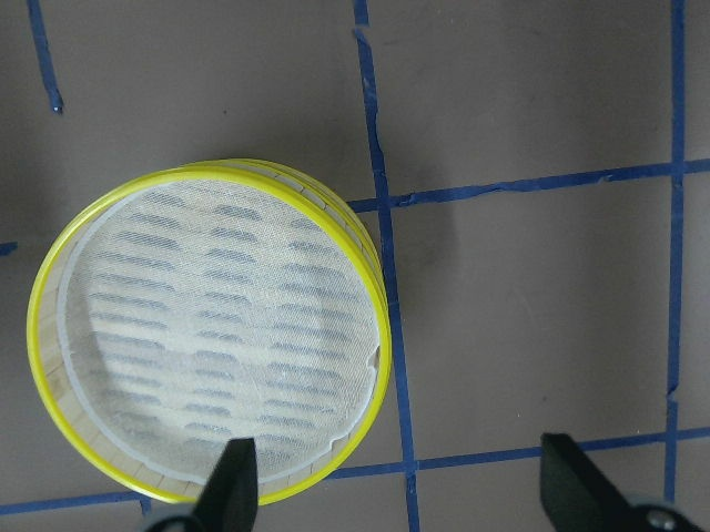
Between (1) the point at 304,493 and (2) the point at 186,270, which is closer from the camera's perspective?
(2) the point at 186,270

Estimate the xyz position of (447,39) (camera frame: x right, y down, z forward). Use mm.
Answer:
(68, -171, 388)

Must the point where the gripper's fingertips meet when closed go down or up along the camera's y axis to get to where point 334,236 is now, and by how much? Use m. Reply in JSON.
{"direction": "up", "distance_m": 0.074}

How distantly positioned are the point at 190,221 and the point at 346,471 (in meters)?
0.274

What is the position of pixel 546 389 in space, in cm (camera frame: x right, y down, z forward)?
(16.5, 10.8, 45.2)

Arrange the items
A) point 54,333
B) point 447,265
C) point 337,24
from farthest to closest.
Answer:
point 447,265 > point 337,24 > point 54,333

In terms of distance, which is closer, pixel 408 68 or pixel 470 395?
pixel 408 68

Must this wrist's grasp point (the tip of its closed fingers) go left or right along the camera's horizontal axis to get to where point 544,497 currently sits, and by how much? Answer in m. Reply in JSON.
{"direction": "right", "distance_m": 0.041}

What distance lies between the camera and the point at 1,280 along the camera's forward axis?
42.6cm

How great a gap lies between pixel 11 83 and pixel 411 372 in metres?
0.393

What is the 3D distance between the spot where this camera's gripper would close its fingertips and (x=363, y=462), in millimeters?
329

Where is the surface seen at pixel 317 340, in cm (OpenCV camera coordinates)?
(-2.7, 5.0, 34.7)

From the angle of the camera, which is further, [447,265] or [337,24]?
[447,265]

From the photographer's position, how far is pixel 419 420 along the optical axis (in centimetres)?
45.7

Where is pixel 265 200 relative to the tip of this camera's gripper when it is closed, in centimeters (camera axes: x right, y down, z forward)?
(-7.0, -10.0, 16.7)

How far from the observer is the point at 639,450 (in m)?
0.466

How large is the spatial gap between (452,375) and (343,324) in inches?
5.96

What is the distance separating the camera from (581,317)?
0.437 metres

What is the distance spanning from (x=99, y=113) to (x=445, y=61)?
269mm

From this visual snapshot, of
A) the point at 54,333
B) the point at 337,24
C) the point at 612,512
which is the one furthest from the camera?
the point at 337,24

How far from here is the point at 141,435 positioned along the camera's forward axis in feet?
1.141

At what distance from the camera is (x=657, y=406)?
0.456 m

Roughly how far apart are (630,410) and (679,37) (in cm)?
31.0

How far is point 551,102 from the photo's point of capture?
39.9 cm

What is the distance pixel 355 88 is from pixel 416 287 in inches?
6.55

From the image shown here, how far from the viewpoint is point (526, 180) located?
411 mm

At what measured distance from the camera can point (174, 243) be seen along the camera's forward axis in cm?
33.4
